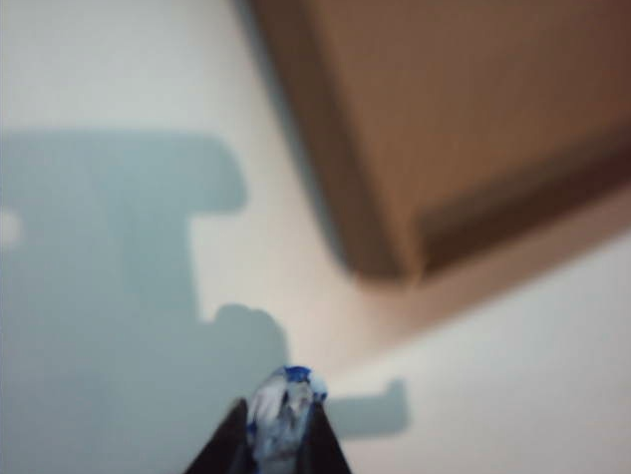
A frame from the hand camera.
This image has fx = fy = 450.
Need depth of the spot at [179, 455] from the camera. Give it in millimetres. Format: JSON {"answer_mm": 157}
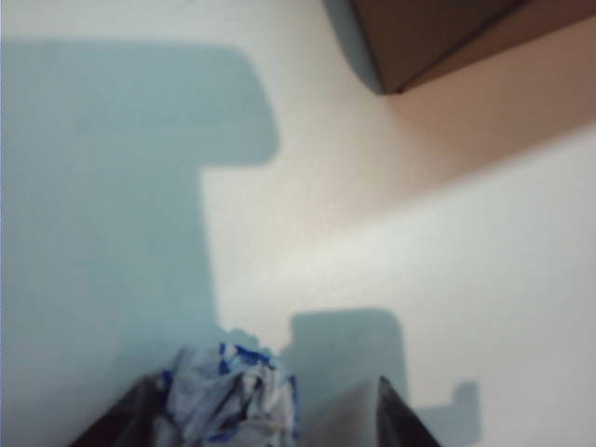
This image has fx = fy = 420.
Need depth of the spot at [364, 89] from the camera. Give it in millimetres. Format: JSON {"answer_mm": 110}
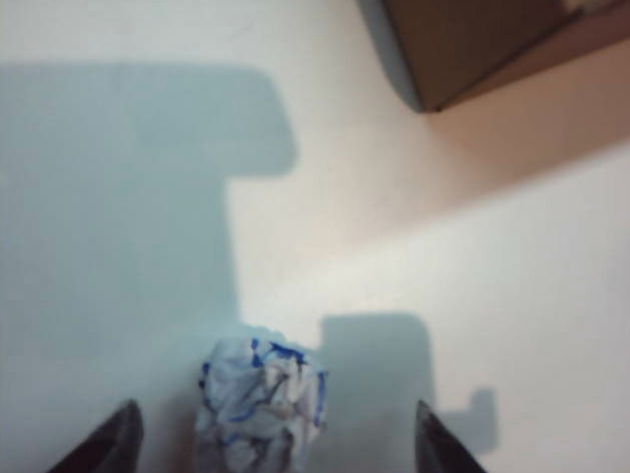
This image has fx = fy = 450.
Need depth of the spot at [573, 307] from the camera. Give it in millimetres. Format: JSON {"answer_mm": 133}
